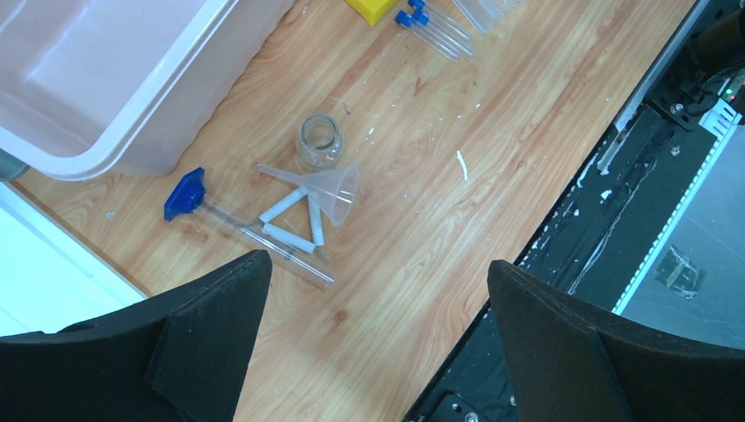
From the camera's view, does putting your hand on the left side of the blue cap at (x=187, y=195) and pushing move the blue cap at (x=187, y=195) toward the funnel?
yes
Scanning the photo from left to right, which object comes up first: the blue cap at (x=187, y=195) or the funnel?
the blue cap
